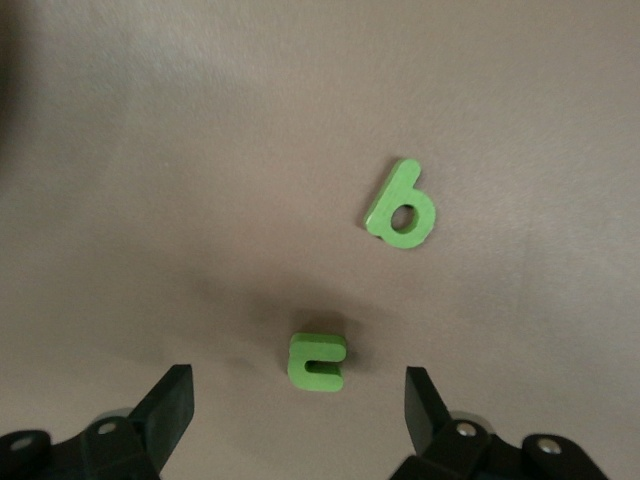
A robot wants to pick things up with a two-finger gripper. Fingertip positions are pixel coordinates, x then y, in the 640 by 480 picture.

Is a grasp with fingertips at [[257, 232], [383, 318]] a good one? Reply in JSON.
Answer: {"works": false, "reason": "misses"}

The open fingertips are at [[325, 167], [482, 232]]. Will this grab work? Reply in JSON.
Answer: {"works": true}

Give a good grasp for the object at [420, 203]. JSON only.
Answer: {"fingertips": [[354, 177], [454, 233]]}

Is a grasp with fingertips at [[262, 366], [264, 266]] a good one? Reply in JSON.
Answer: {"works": false, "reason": "misses"}

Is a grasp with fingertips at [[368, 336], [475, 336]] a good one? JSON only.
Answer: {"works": false, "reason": "misses"}

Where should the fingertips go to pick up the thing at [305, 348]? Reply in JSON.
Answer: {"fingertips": [[263, 357], [369, 361]]}

